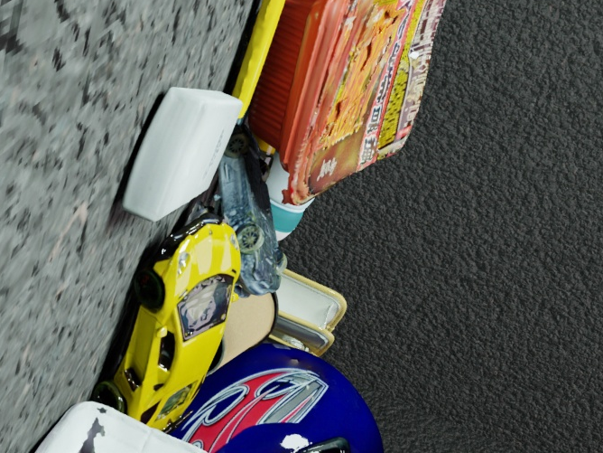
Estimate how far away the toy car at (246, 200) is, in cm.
55.7
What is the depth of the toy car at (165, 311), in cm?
49.2
